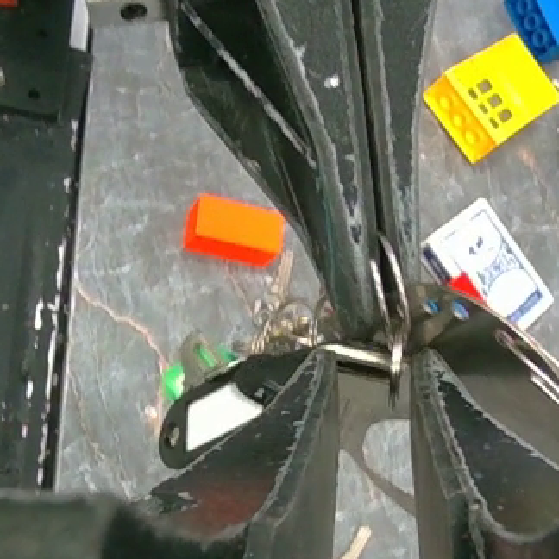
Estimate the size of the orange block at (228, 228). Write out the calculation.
Real size ≈ 5.4 cm
Endpoints: (189, 220), (283, 241)
Size in the image = sqrt((283 - 189)^2 + (241 - 220)^2) = 96 px
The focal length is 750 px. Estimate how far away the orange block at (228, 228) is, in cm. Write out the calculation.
Distance from the camera = focal length * real size / size in the image = 750 * 5.4 / 96 = 42.2 cm
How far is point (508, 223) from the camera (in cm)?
56.4
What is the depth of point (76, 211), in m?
0.399
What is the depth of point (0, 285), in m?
0.367
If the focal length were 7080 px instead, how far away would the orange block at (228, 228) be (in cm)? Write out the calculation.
Distance from the camera = focal length * real size / size in the image = 7080 * 5.4 / 96 = 398.2 cm
